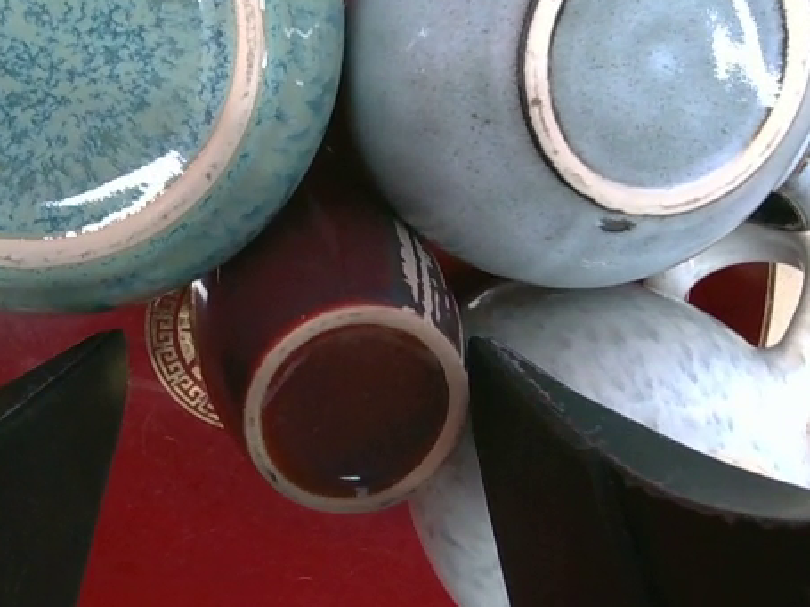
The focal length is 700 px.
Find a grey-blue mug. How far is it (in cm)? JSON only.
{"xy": [463, 77], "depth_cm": 11.6}
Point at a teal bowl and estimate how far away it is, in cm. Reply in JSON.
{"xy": [2, 24], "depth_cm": 9.7}
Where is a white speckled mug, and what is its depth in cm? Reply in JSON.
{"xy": [645, 381], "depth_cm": 14.5}
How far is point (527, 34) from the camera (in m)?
0.11
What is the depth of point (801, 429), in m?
0.15
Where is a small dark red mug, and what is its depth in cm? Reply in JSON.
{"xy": [349, 424], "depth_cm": 12.3}
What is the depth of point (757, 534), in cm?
5.2
